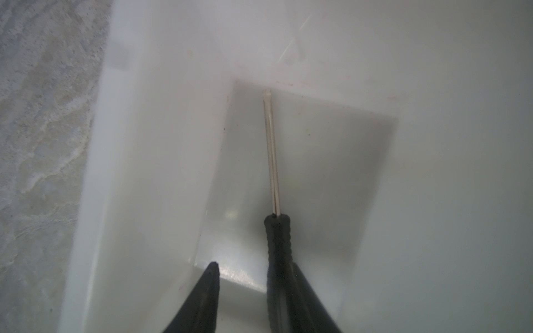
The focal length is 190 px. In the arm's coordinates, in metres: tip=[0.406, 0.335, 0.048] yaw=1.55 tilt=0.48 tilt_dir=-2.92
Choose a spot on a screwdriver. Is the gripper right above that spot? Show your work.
Screwdriver: pixel (278, 239)
Going straight down, the gripper lands at: (265, 247)
Error right in the picture ≈ 0.009 m
Error up in the picture ≈ 0.012 m
Picture right, in the arm's axes = (cos(yaw), sin(yaw)) = (cos(1.55), sin(1.55)) = (0.021, 1.000)
Picture up, in the arm's axes = (-sin(yaw), cos(yaw)) = (-1.000, 0.021)
Move = error right × picture right + error up × picture up = 0.009 × (0.021, 1.000) + 0.012 × (-1.000, 0.021) = (-0.012, 0.009) m
Target = tip + move = (0.406, 0.335) + (-0.012, 0.009) = (0.394, 0.344) m
Length of the move = √((-0.012)² + 0.009²) = 0.015 m
Lined up (within 0.02 m)? 0.015 < 0.02, so yes
